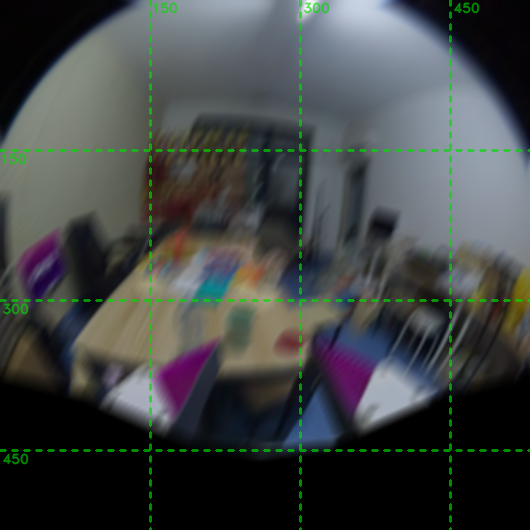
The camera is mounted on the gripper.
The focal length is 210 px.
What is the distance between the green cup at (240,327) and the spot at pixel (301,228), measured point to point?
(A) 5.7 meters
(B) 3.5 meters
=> (B) 3.5 meters
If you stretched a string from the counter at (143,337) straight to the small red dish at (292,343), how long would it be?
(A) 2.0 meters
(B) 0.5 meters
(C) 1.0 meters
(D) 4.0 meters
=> (B) 0.5 meters
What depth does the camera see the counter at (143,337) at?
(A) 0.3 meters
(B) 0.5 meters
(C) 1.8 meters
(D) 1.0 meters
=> (B) 0.5 meters
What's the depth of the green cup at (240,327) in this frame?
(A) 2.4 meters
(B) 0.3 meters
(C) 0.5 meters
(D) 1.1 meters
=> (C) 0.5 meters
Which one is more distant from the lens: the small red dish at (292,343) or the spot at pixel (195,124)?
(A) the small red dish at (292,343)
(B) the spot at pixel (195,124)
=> (B) the spot at pixel (195,124)
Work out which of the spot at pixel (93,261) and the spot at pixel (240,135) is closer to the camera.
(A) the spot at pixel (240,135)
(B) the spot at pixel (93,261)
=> (B) the spot at pixel (93,261)
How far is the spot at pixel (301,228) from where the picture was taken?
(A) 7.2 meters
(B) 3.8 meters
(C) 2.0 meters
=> (B) 3.8 meters
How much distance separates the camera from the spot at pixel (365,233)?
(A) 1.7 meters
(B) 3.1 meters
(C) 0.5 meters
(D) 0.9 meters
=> (B) 3.1 meters
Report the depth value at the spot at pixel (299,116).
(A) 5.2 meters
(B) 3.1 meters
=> (B) 3.1 meters
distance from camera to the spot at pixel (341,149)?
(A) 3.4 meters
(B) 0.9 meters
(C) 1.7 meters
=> (A) 3.4 meters
